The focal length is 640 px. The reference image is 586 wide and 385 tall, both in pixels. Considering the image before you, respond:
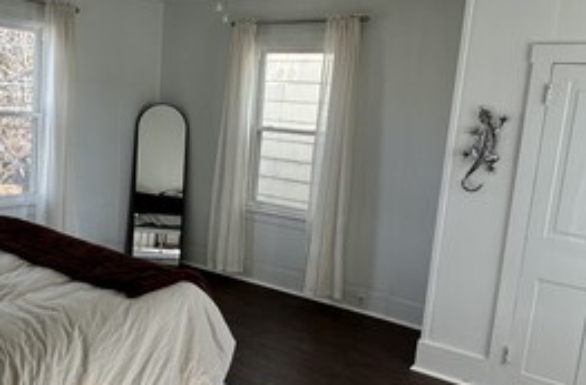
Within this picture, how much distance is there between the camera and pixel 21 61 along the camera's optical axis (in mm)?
4966

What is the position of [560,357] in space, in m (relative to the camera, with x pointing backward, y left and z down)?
(-3.69, -1.48, 0.95)

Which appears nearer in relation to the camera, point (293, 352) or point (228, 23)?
point (293, 352)

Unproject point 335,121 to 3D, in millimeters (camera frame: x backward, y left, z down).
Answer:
(-5136, -298, -522)

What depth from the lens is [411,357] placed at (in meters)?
4.31

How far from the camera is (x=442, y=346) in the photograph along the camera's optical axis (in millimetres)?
4066

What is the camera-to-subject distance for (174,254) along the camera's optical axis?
19.7 feet

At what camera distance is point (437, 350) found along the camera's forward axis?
161 inches

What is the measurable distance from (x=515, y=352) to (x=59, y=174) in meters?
3.62

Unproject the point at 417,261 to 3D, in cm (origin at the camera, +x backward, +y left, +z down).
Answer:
(-497, -92, 55)

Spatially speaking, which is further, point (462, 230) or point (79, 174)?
point (79, 174)

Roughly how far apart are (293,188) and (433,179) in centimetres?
123

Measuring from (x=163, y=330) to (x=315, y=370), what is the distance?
1.58 meters

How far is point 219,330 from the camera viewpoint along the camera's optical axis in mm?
2873

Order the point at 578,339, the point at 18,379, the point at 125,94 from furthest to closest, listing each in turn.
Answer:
the point at 125,94 > the point at 578,339 > the point at 18,379

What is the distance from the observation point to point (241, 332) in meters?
4.44

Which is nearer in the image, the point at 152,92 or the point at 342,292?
the point at 342,292

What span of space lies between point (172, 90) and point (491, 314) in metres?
3.74

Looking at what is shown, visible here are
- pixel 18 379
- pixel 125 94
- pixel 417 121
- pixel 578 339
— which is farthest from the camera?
pixel 125 94

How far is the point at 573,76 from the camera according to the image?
368 cm

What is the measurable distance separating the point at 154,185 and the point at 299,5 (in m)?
2.06

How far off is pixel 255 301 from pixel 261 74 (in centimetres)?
196

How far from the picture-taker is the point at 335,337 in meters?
4.56
